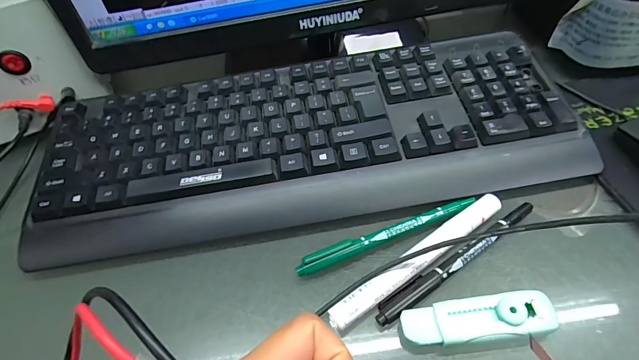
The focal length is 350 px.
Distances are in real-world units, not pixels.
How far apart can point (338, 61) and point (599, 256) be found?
0.820 ft

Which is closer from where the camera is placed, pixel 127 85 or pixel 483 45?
pixel 483 45

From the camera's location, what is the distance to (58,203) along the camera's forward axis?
267 mm

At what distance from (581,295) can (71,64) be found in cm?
44.5

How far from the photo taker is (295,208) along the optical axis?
10.27 inches

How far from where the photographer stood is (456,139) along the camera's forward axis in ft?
0.891

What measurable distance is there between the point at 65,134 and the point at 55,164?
0.110ft

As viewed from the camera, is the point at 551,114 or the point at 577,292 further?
the point at 551,114

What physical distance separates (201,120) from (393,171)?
16.6 centimetres

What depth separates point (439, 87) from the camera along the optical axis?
0.299 metres

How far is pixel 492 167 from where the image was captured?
267mm

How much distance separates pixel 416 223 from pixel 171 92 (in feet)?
0.787

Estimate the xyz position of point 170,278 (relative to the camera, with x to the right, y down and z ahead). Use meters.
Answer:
(-0.107, 0.071, 0.253)

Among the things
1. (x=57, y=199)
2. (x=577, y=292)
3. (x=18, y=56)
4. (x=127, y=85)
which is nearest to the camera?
(x=577, y=292)

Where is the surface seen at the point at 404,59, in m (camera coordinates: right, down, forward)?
(0.077, -0.110, 0.319)

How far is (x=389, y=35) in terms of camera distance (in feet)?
2.148

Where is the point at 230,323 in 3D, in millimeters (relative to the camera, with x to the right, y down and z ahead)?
(-58, 93, 230)

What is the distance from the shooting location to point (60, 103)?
331mm

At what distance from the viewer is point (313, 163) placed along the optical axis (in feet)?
0.876

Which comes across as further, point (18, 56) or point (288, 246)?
point (18, 56)

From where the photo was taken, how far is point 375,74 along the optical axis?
31.0 cm

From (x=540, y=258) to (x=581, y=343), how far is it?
53mm

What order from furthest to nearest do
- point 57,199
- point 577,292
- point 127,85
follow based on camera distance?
point 127,85, point 57,199, point 577,292
